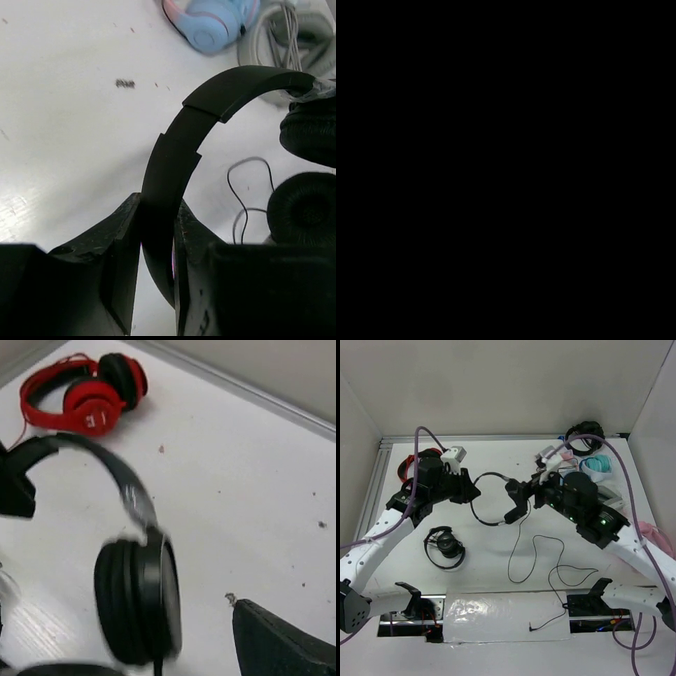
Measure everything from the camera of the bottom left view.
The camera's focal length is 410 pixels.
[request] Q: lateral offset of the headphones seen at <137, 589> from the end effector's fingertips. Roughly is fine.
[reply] right: 1 centimetre
